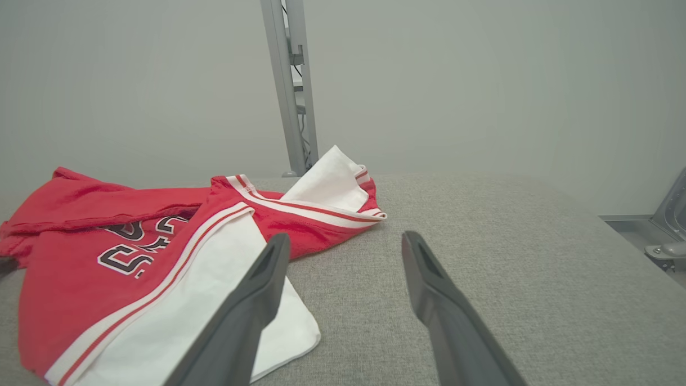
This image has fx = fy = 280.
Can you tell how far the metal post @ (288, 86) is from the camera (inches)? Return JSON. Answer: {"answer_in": 23.2}
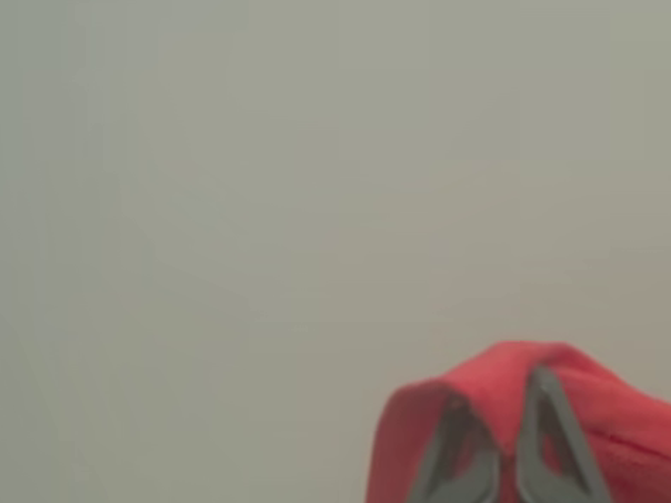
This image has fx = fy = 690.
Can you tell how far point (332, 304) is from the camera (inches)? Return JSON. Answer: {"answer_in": 13.8}
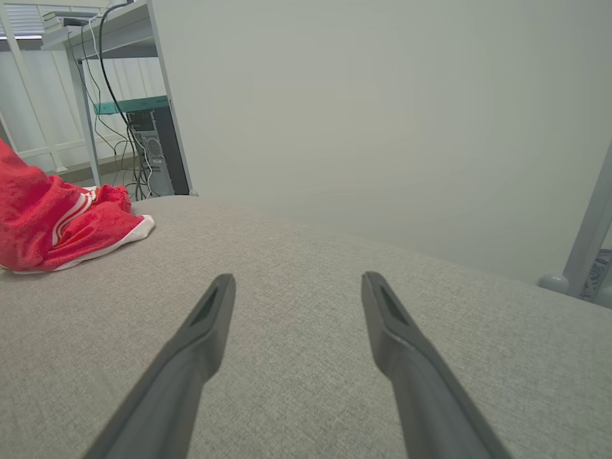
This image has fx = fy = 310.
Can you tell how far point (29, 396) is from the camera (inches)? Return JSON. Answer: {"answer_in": 6.5}
